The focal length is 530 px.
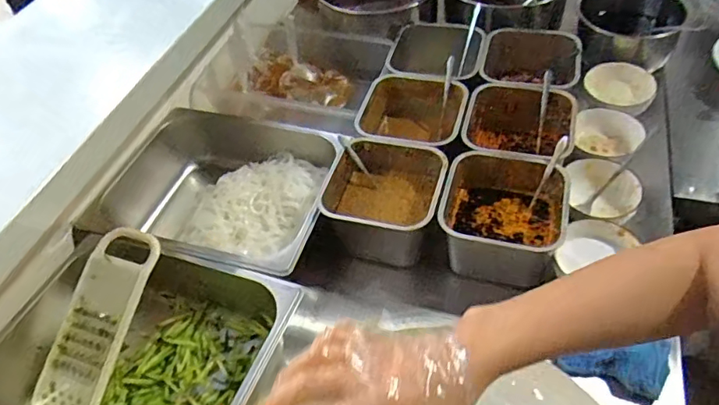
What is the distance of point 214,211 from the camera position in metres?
0.77

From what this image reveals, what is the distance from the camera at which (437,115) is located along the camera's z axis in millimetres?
903

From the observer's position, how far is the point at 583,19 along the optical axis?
964 mm

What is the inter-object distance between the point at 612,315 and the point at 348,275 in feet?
1.45

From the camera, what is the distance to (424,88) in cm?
88.9

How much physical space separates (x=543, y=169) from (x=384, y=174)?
0.23 meters

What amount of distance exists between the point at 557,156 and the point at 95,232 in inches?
25.21

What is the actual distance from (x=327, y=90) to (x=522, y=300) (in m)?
0.71

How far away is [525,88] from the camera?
0.83 metres

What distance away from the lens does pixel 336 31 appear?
3.307 feet

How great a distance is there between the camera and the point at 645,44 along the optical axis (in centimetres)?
91.0

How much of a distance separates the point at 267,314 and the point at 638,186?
55.5cm

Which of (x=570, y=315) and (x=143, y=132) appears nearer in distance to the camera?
(x=570, y=315)

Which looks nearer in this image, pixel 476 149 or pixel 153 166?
pixel 476 149

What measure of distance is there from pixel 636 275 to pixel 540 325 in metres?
0.08

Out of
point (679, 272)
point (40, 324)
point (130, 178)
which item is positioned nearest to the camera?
point (679, 272)

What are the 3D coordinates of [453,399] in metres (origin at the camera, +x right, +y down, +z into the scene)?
(0.064, 0.134, 0.362)

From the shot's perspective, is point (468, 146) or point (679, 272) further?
point (468, 146)

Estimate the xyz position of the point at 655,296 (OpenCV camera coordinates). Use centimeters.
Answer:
(21.9, 6.9, 38.2)

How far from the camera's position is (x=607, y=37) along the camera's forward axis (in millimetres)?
953

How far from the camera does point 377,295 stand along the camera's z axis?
785mm

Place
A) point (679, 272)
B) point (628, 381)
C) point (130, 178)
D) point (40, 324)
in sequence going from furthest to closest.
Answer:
1. point (130, 178)
2. point (40, 324)
3. point (628, 381)
4. point (679, 272)

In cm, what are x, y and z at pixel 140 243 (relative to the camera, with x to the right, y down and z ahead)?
(-28.6, 5.3, 71.2)
